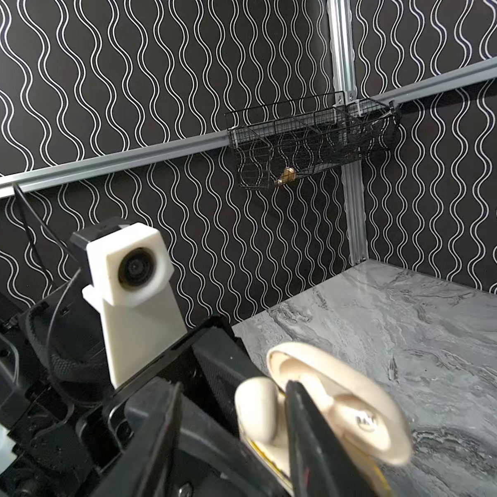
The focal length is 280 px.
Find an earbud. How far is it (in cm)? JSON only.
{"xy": [257, 390], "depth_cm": 9.7}
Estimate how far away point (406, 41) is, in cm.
59.5
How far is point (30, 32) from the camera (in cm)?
45.3
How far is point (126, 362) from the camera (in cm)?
15.6
